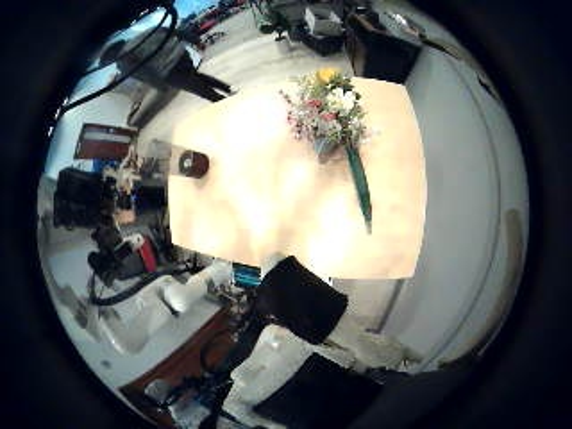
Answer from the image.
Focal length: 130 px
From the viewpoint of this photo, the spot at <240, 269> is 23.6 inches away.
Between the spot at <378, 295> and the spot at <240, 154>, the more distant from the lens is the spot at <378, 295>.
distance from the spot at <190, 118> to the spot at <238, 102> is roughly 13.3 inches
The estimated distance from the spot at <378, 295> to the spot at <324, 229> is 48.6 inches.
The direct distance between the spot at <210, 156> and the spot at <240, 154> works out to 6.6 inches.
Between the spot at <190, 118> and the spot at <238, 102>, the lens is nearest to the spot at <238, 102>.
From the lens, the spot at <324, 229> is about 16.8 inches away.
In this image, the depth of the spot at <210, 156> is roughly 21.0 inches.
